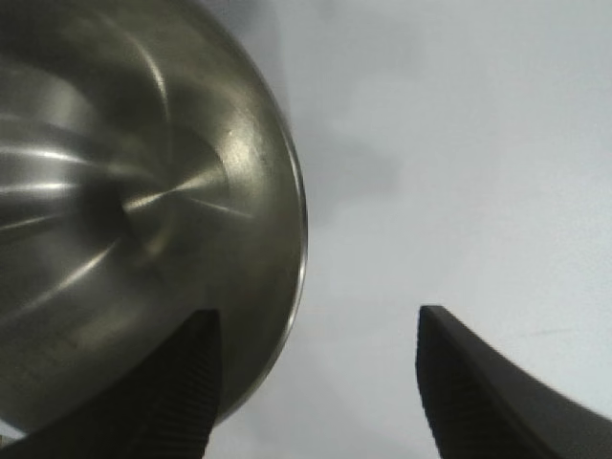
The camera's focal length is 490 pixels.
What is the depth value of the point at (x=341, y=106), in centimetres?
24.3 centimetres
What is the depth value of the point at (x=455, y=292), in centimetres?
24.1 centimetres
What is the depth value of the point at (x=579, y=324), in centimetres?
23.2 centimetres
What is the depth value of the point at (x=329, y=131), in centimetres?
24.5 centimetres
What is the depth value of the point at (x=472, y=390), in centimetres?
8.6 centimetres
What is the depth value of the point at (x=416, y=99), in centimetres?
23.7 centimetres
